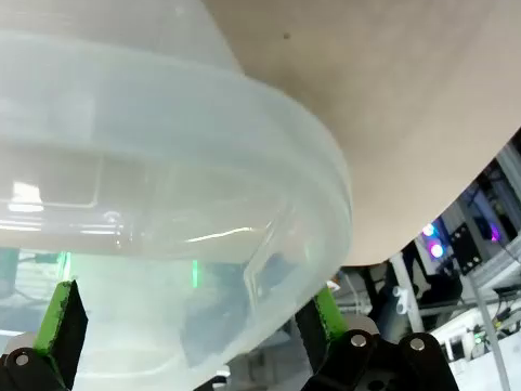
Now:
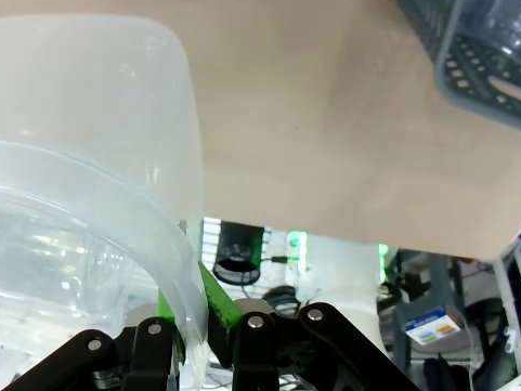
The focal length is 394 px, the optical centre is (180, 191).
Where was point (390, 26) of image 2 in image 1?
out of view
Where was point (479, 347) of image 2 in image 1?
[365, 292]
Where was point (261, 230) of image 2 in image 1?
hidden
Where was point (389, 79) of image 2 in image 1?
out of view
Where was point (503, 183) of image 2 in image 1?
[409, 149]
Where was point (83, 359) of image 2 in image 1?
on the gripper
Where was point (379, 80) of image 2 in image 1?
out of view
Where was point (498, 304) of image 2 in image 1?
hidden
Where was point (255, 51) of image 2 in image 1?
out of view
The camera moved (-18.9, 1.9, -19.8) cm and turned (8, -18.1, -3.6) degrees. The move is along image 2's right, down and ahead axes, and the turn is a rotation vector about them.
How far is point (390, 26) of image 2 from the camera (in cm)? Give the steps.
Match in image 1: out of view, so can't triangulate
Estimated depth ~ 26.8 cm
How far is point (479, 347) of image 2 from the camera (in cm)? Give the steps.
Match in image 1: (365, 292)
Lens distortion: too large to triangulate
Estimated depth ~ 185.3 cm
